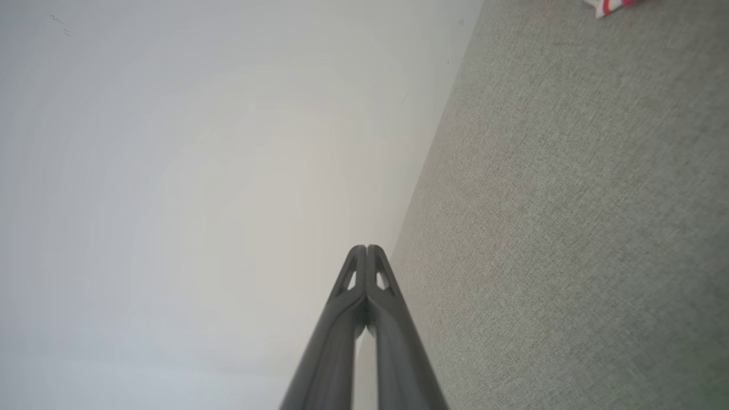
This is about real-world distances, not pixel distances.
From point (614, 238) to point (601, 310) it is 1.4 in.
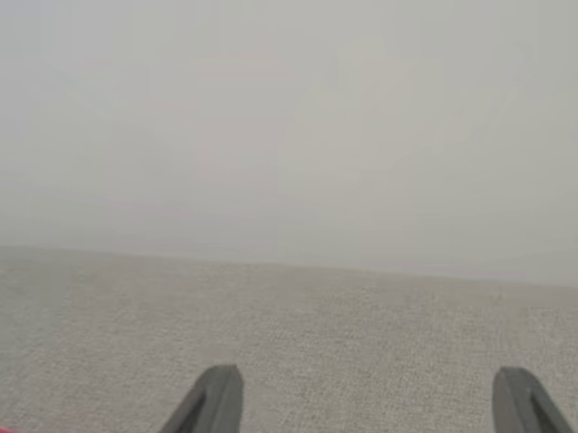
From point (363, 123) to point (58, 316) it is 13.1 in.
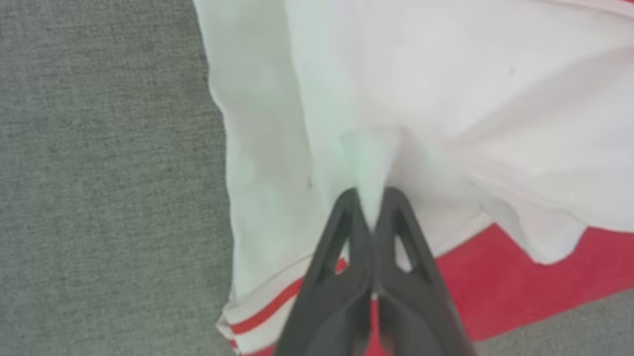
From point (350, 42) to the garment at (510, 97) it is 2.0 in.
